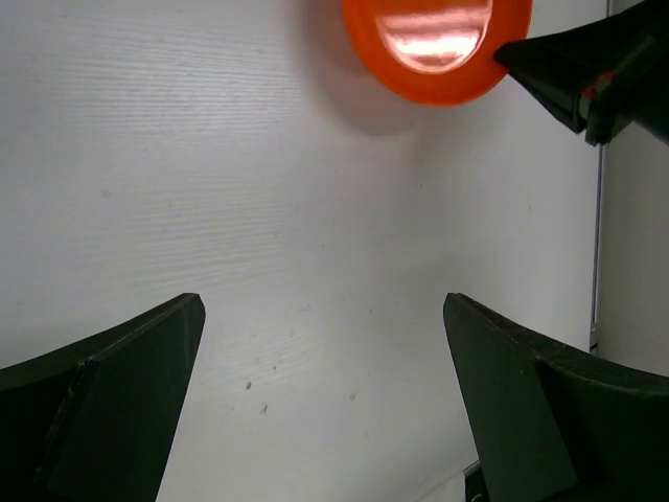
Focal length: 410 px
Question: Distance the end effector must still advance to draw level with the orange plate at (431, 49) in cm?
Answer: Approximately 24.0 cm.

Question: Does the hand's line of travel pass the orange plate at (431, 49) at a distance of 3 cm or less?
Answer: no

